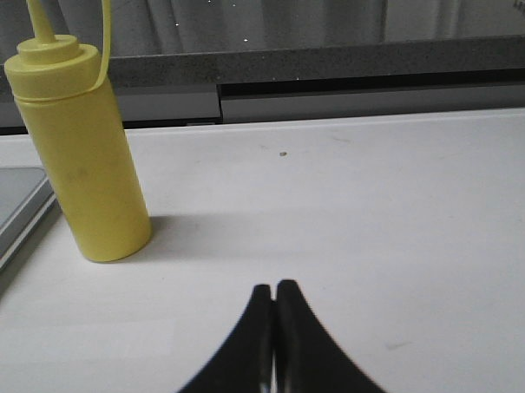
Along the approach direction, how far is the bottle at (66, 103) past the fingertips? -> About 180 mm along the axis.
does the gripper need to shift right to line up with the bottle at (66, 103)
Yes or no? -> no
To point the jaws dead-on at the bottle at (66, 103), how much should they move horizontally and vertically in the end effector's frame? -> It's 138 mm left and 31 mm up in the gripper's frame.
